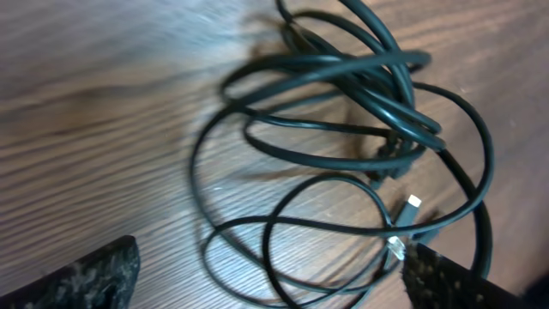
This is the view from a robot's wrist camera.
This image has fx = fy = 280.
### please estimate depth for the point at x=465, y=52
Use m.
Roughly 0.208 metres

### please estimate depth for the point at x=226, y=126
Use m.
Roughly 0.158 metres

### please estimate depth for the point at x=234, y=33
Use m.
Roughly 0.147 metres

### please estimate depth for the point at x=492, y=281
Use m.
Roughly 0.305 metres

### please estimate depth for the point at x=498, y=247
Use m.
Roughly 0.292 metres

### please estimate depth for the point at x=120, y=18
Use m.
Roughly 0.128 metres

